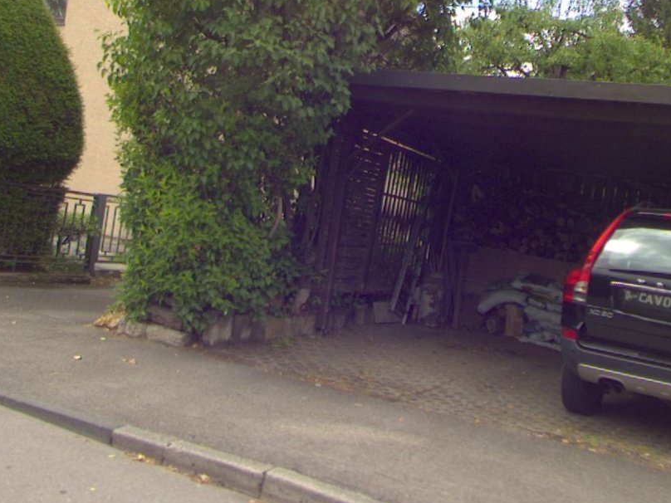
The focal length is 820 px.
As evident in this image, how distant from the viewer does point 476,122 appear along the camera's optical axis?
315 inches

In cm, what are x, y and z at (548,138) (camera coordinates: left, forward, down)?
(-220, 842, -113)

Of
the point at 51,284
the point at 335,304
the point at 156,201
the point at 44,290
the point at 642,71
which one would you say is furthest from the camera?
the point at 642,71

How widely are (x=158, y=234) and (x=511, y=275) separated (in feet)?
18.2

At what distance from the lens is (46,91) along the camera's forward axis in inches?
395

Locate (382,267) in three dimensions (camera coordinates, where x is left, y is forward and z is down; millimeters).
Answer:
(-584, 10241, 192)

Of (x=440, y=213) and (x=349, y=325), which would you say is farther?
(x=440, y=213)

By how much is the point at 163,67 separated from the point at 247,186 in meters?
1.27

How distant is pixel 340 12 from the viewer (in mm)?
6870

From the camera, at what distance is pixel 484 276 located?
11.4 meters

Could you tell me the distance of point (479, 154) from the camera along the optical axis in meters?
11.2

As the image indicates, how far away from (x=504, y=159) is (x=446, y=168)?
0.80 m

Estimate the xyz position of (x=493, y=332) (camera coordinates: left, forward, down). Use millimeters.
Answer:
(-2107, 11026, 1027)

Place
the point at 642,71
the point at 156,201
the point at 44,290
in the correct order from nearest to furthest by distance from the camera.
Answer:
the point at 156,201 < the point at 44,290 < the point at 642,71

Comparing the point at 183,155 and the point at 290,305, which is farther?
the point at 290,305

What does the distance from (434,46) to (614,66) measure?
3.89m

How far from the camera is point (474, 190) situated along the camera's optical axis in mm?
12011

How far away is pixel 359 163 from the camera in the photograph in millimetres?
9169

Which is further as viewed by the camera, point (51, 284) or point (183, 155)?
point (51, 284)

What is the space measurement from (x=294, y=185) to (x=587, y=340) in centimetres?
305

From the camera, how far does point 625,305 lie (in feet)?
19.2

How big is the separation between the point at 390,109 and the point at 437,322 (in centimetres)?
348

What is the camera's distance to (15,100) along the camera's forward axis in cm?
966
